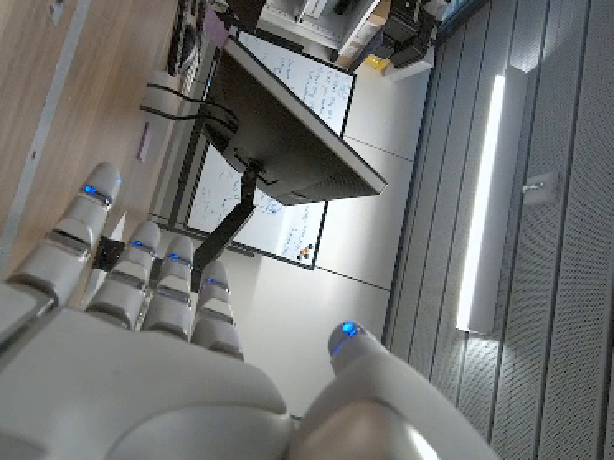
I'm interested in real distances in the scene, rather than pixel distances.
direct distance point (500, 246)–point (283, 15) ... 1.77m.
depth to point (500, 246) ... 1.94m.
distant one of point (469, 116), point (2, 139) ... Point (469, 116).
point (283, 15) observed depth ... 2.40m.
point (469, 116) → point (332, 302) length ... 1.34m.
